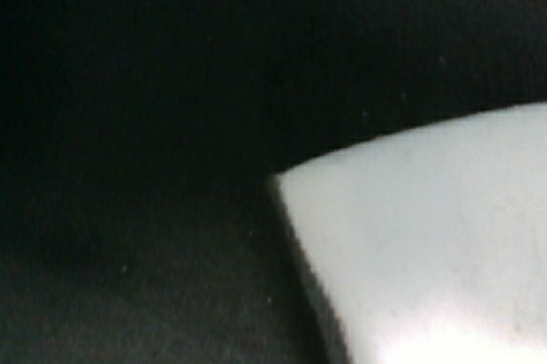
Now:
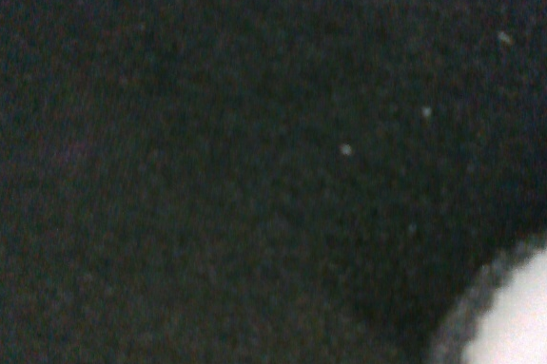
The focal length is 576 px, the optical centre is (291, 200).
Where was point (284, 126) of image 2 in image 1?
[334, 102]
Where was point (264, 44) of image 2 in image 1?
[325, 62]
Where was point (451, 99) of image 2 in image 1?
[416, 90]
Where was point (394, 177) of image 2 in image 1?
[387, 128]
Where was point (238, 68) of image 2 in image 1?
[312, 74]
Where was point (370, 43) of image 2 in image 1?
[377, 62]
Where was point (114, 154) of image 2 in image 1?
[251, 115]
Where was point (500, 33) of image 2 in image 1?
[440, 58]
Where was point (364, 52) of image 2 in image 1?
[374, 67]
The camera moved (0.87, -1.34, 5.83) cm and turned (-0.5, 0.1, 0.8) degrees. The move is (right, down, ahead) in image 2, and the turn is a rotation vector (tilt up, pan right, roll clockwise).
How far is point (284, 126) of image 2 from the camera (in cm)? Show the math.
In image 1: (334, 102)
Lens distortion: small
Corrected for the turn = (334, 102) rotated by (0.5, -0.1, -0.8) degrees = (332, 96)
Disparity in x = 332 - 284 = 48 px
Pixels from centre = 332 - 291 = 41 px
Depth = (focal length * move right - pixels from centre * move ahead) / disparity = (576 * 0.87 - 41 * 5.83) / 48 = (501.12 - 239.03) / 48 = 262.09 / 48 = 5.5 cm
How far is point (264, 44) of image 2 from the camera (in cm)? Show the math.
In image 1: (325, 62)
Lens distortion: small
Corrected for the turn = (325, 62) rotated by (0.5, -0.1, -0.8) degrees = (322, 56)
Disparity in x = 322 - 264 = 58 px
Pixels from centre = 322 - 291 = 31 px
Depth = (focal length * move right - pixels from centre * move ahead) / disparity = (576 * 0.87 - 31 * 5.83) / 58 = (501.12 - 180.73) / 58 = 320.39 / 58 = 5.5 cm
